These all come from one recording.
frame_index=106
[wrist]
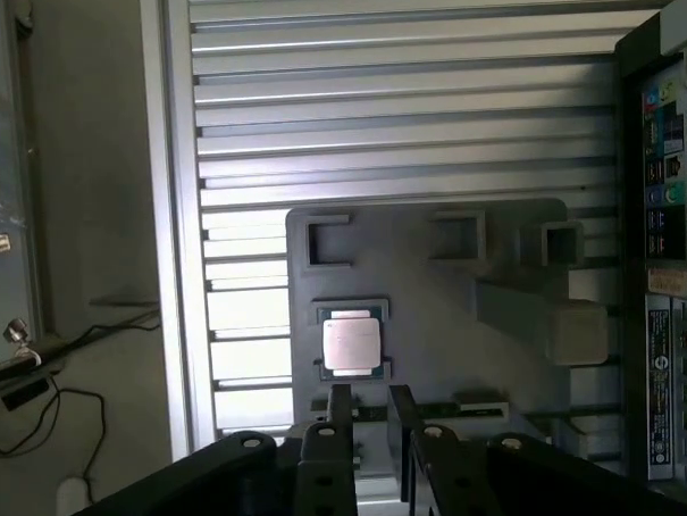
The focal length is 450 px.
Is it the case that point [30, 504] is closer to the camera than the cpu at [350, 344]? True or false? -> false
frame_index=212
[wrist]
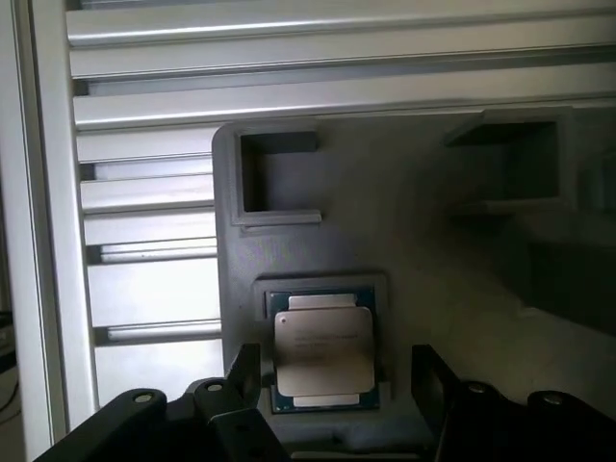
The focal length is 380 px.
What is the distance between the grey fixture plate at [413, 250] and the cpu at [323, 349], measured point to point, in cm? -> 6.0 cm
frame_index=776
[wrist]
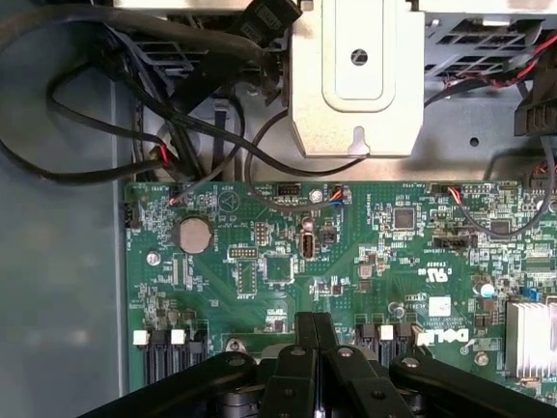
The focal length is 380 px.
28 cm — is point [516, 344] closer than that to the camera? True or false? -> true
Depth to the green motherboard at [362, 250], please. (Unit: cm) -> 22.4 cm
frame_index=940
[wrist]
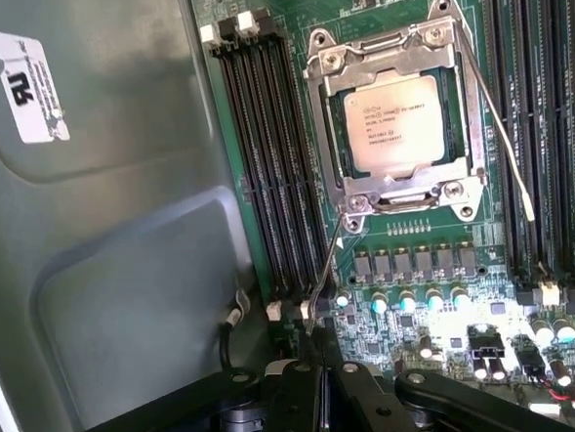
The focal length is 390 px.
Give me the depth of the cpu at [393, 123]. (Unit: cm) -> 18.0 cm
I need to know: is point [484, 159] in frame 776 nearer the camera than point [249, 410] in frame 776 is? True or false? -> false
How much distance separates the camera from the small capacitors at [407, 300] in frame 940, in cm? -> 20.4 cm
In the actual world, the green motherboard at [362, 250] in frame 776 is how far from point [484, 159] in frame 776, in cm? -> 9.8 cm
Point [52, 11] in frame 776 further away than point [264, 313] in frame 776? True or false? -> false
